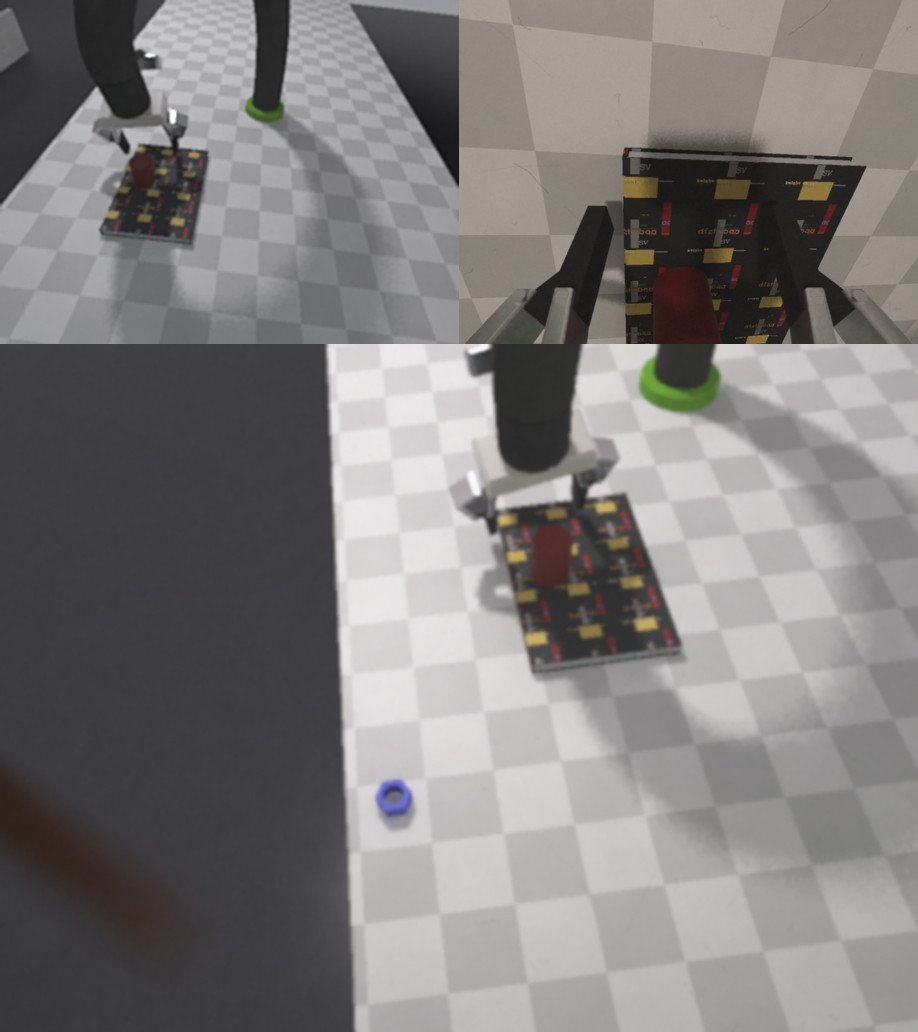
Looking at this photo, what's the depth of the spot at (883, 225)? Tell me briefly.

About 19.1 cm.

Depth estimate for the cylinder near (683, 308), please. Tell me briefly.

Estimated at 14.1 cm.

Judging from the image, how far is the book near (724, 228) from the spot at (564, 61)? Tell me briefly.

Just about 12.0 cm.

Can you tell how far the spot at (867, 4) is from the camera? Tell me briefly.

Maybe 11.8 cm.

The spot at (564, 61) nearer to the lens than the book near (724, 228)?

Yes.

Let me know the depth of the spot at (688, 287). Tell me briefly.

It's about 15.3 cm away.

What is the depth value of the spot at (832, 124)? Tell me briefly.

Maybe 14.5 cm.

